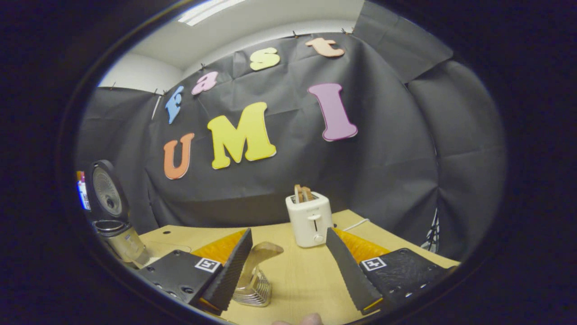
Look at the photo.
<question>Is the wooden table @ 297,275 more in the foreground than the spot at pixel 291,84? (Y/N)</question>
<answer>Y</answer>
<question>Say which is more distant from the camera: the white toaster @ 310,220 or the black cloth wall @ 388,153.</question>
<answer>the black cloth wall</answer>
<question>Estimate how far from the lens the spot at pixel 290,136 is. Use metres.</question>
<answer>0.633 metres</answer>
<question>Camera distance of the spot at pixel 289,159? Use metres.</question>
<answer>0.638 metres</answer>
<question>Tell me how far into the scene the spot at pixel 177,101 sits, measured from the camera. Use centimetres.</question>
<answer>83.7 centimetres</answer>
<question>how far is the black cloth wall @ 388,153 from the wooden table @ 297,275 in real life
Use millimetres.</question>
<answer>630 millimetres</answer>
